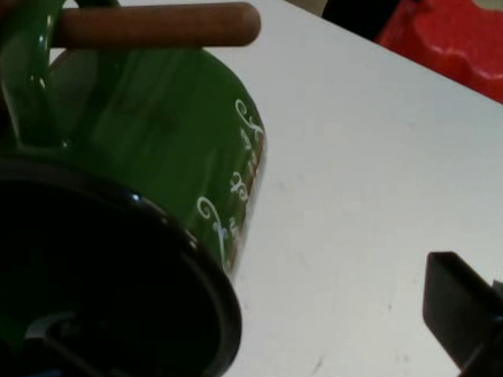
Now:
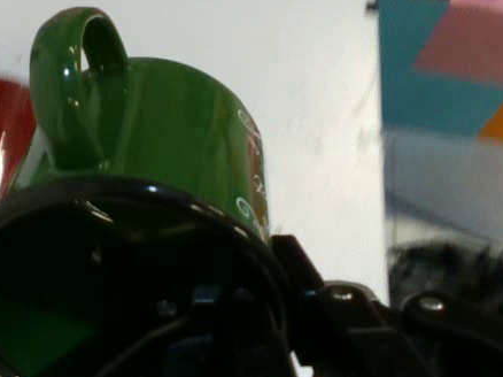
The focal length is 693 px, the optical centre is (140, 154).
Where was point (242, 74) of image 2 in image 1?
[347, 317]
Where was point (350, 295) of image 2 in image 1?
on the gripper
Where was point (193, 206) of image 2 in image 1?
moved
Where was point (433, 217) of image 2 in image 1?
out of view
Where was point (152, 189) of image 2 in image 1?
moved
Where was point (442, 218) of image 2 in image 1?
out of view
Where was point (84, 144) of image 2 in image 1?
moved
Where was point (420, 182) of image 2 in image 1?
out of view
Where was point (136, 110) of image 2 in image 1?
moved
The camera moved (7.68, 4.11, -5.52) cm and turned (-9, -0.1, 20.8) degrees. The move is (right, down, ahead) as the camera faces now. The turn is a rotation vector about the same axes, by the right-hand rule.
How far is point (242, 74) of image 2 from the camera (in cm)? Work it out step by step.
In image 1: (347, 317)
Lens distortion: small
Corrected for the turn = (347, 317) rotated by (9, 0.1, -20.8) degrees = (369, 125)
Disparity in x = 369 − 242 = 127 px
Pixels from centre = 369 − 140 = 229 px
Depth = (focal length × move right − pixels from centre × move ahead) / disparity = (693 × 7.68 − 229 × (-5.52)) / 127 = (5322.24 − (-1264.08)) / 127 = 6586.32 / 127 = 51.9 cm
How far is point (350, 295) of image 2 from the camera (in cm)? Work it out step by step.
In image 1: it moves with the camera, so can't triangulate
Estimated depth ≈ 13.6 cm
